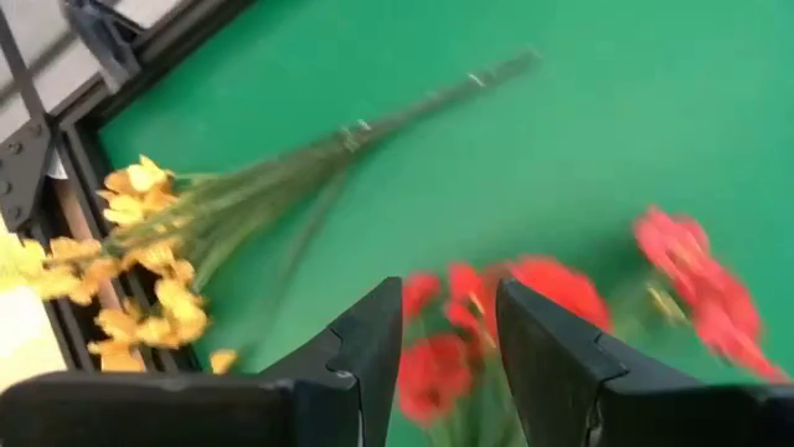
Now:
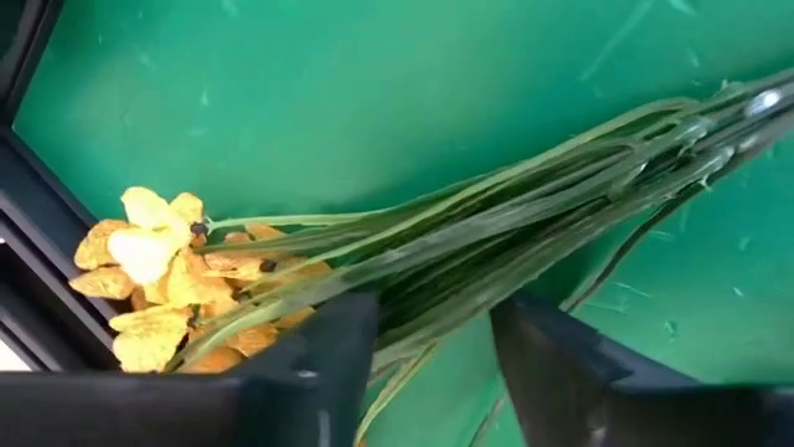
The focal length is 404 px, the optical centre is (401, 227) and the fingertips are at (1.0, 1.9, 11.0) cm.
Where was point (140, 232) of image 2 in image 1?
[144, 168]
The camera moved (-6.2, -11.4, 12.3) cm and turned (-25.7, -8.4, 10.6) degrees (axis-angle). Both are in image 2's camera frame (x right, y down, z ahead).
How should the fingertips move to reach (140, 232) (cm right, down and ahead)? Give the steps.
In image 1: (144, 168)
Lens distortion: small
Without the rotation = (144, 168) rotated by (25.7, 8.4, -10.6) degrees = (166, 22)
Disparity in y = 22 − 232 = -210 px
Pixels from centre = 22 − 227 = -205 px
Depth = (focal length × move down − pixels from centre × move ahead) ÷ disparity = (404 × (-11.4) − (-205) × 12.3) ÷ (-210) = (-4605.6 − (-2521.5)) ÷ (-210) = -2084.1 ÷ (-210) = 9.9 cm
Right of the camera = (x − centre x) × depth ÷ focal length = (140 − 401) × 9.9 ÷ 404 = -6.4 cm
Down from the camera = (y − centre y) × depth ÷ focal length = (232 − 227) × 9.9 ÷ 404 = 0.1 cm
From the fingertips = (right, down, depth) − fingertips = (-6.4, 0.1, 9.9) − (1.0, 1.9, 11.0) = (-7.4, -1.8, -1.1) cm
Between the fingers? no
